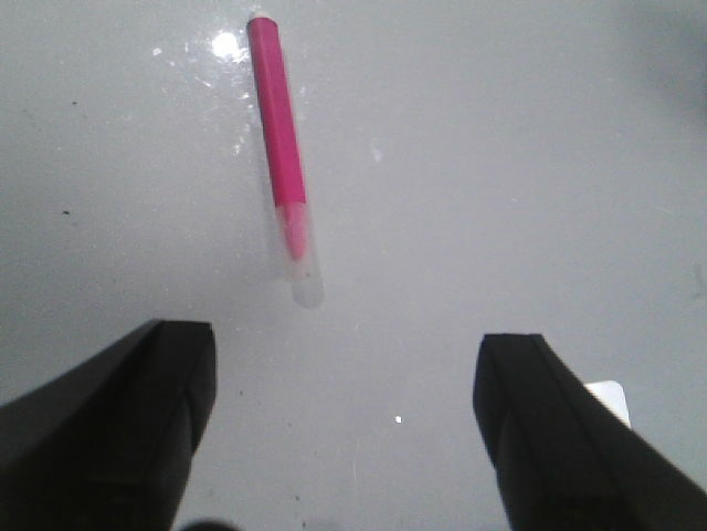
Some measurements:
Operator: What's the camera depth reading for the surface at (197, 465)?
Robot: about 9.7 inches
Operator: Give me the depth of the surface at (441, 263).
Robot: about 10.5 inches
Operator: what is distance of the surface at (18, 136) to the camera
Robot: about 10.5 inches
Operator: How far off is the surface at (500, 100) from whoever took this picture?
Robot: about 11.1 inches
Operator: how far is it the surface at (304, 189) to the surface at (18, 136)
Robot: about 5.6 inches
Operator: How far apart, point to point, are the surface at (577, 48) and the surface at (197, 465)?
Robot: about 11.1 inches
Operator: Please report the distance between the lens and the surface at (289, 310).
Robot: about 10.2 inches
Operator: Looking at this photo, what's the depth of the surface at (304, 189)?
Robot: about 10.6 inches
